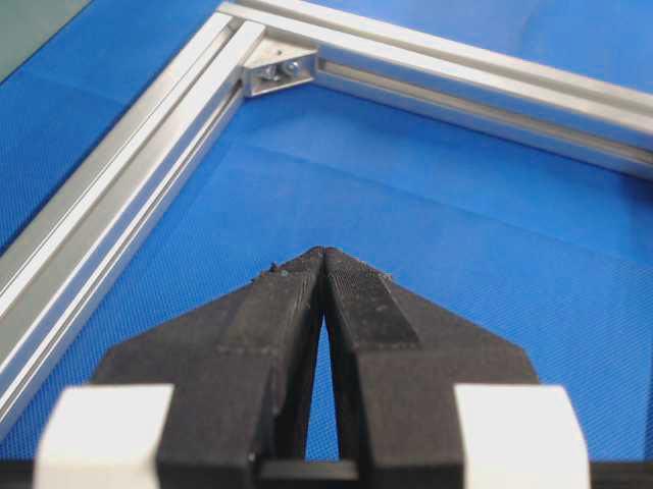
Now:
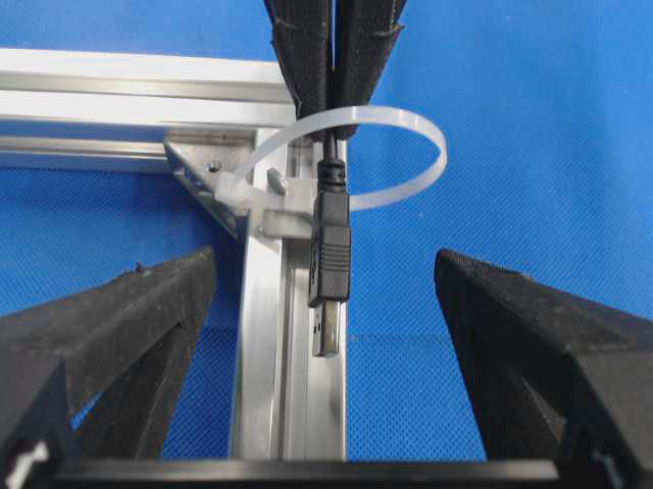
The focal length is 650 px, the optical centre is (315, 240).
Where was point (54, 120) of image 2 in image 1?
[605, 120]
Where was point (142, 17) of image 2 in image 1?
[616, 80]
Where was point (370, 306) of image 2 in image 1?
out of view
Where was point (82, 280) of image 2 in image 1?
[592, 227]
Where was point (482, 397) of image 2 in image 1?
on the gripper
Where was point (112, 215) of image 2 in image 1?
[609, 195]
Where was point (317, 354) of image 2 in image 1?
out of view
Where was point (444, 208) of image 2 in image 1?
out of view
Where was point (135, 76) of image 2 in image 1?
out of view
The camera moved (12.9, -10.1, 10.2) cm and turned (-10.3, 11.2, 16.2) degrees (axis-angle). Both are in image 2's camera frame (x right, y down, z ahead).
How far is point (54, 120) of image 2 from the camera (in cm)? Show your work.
In image 1: (605, 120)
Lens distortion: small
Corrected for the turn = (605, 120) rotated by (10.3, -11.2, -16.2) degrees = (417, -54)
Parallax in x = 417 - 54 = 363 px
Pixels from centre = 417 - 315 = 102 px
Depth = (focal length * move right - pixels from centre * move ahead) / parallax = (650 * 12.9 - 102 * 10.2) / 363 = (8385 - 1040.4) / 363 = 7344.6 / 363 = 20.2 cm
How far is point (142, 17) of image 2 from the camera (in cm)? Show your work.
In image 1: (616, 80)
Lens distortion: small
Corrected for the turn = (616, 80) rotated by (10.3, -11.2, -16.2) degrees = (418, -98)
Parallax in x = 418 - 142 = 276 px
Pixels from centre = 418 - 315 = 103 px
Depth = (focal length * move right - pixels from centre * move ahead) / parallax = (650 * 12.9 - 103 * 10.2) / 276 = (8385 - 1050.6) / 276 = 7334.4 / 276 = 26.6 cm
